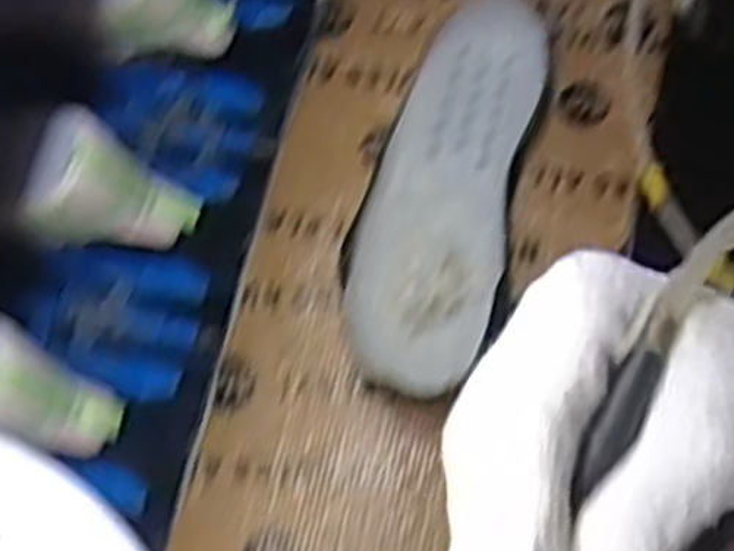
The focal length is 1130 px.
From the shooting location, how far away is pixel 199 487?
2.189 ft

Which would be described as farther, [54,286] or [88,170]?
[54,286]

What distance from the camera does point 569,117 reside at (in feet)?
2.40

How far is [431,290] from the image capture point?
25.90 inches

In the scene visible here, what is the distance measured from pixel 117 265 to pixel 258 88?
157 millimetres

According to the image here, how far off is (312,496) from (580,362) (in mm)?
400

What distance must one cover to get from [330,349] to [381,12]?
23.2 cm

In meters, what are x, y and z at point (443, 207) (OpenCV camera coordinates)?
(0.047, -0.041, 0.691)

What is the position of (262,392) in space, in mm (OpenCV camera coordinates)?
(-62, 70, 686)

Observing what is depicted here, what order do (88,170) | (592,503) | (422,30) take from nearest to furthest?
(592,503) → (88,170) → (422,30)

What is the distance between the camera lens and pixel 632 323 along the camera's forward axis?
28.8 cm

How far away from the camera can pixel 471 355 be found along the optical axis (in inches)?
25.23

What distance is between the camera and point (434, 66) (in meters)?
0.72

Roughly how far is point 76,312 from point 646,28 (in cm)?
41.3

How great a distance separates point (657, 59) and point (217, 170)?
0.30 meters

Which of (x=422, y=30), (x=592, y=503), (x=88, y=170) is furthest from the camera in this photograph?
(x=422, y=30)

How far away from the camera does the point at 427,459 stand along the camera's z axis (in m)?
0.65

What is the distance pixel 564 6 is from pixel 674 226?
0.21 m

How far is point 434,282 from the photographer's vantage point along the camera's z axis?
0.66m

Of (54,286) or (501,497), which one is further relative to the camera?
(54,286)

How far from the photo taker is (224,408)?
0.68m

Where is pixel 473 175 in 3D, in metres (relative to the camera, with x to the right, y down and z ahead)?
(0.067, -0.062, 0.700)

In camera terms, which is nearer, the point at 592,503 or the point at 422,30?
the point at 592,503
